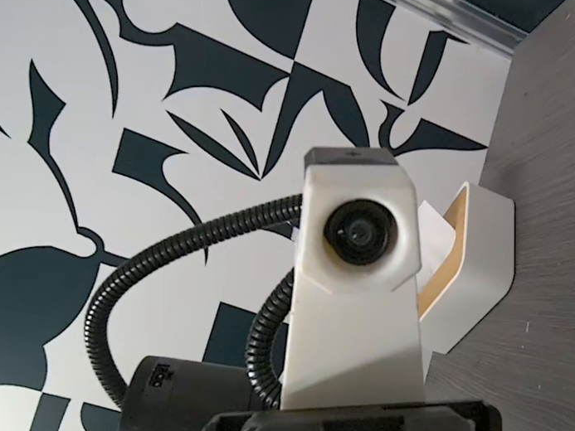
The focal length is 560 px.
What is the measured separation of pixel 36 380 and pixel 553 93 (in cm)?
69.9

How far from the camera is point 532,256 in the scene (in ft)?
1.715

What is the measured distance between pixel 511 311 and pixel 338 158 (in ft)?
1.401

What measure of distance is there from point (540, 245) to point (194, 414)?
1.287 ft

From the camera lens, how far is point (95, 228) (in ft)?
2.559

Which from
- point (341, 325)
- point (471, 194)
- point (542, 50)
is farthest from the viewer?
point (542, 50)

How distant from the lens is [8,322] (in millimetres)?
758

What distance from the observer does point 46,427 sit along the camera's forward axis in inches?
29.29

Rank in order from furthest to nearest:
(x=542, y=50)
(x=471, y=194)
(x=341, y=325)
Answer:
(x=542, y=50) → (x=471, y=194) → (x=341, y=325)

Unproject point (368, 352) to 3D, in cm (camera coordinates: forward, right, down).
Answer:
(17.2, 2.6, 4.1)

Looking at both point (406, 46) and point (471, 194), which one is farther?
point (406, 46)

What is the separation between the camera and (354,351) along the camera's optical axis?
172mm

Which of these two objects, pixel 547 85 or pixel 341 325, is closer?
pixel 341 325

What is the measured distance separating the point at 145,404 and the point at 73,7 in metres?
0.676

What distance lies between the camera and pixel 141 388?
0.253 meters

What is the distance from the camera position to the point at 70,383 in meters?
0.753

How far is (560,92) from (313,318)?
53.0 centimetres

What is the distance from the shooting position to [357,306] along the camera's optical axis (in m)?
0.169

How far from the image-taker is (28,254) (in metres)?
0.771

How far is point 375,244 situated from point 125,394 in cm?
14.3

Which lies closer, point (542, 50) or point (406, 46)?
point (542, 50)

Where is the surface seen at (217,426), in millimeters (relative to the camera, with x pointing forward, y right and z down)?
(180, -21, 64)

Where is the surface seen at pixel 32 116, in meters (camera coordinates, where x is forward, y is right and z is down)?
(0.793, -0.299, -0.104)
